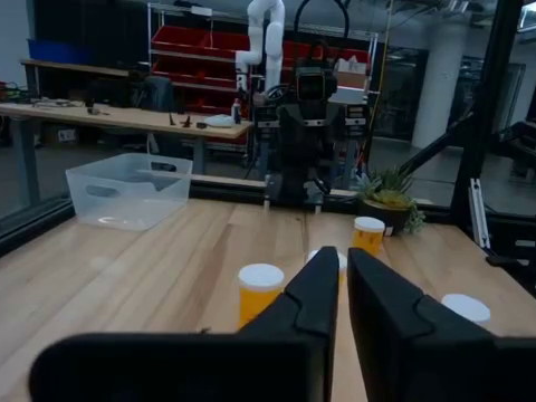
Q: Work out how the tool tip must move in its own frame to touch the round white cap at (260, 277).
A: left: 0.065 m, down: 0.137 m, forward: 0.218 m
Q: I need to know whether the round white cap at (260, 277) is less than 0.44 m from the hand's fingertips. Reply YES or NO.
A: YES
